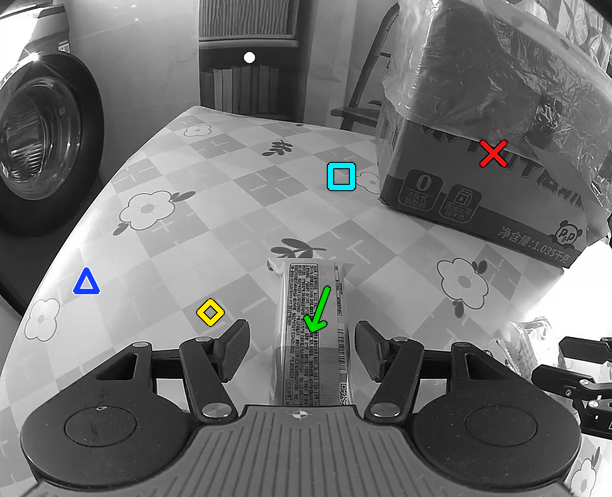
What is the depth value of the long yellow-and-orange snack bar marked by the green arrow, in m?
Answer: ~0.141m
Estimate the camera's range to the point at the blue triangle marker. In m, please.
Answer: ~0.179m
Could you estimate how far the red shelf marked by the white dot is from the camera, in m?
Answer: ~0.425m
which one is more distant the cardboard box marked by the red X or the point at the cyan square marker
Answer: the point at the cyan square marker
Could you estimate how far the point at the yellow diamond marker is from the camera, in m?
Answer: ~0.179m
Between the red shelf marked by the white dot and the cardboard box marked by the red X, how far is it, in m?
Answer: ~0.445m
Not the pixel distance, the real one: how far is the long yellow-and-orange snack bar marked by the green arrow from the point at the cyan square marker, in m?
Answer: ~0.208m
